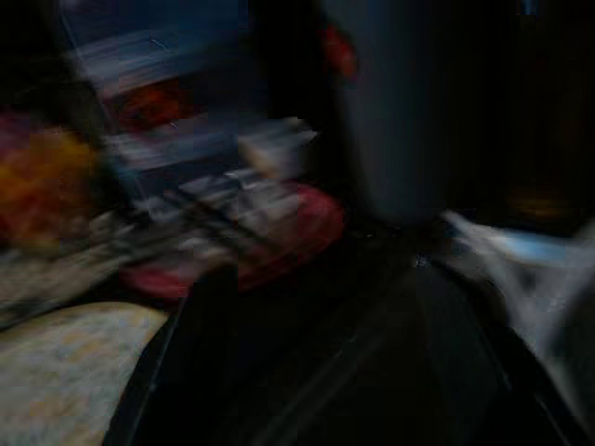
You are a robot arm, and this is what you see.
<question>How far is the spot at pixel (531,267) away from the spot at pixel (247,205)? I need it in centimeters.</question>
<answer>Approximately 27.3 centimeters</answer>
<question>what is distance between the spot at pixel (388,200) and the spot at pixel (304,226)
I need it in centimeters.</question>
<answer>Approximately 8.5 centimeters</answer>
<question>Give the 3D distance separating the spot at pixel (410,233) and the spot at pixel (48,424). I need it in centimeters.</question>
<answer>Approximately 32.0 centimeters</answer>
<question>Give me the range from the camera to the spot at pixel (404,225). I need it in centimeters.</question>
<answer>Approximately 37.1 centimeters</answer>
